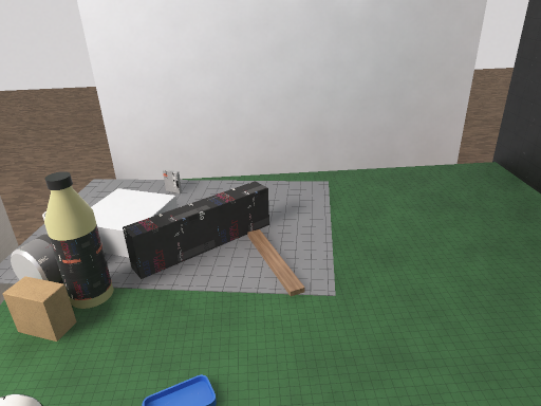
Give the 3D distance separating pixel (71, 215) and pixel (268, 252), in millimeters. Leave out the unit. 305
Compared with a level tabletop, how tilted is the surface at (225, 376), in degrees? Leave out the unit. 0
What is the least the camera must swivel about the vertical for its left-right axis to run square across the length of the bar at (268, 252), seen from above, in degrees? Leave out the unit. 22
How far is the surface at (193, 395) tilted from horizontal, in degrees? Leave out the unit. 0
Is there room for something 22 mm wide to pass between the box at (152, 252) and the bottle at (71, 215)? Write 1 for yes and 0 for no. 1
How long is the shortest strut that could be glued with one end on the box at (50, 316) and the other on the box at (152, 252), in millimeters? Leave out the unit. 111
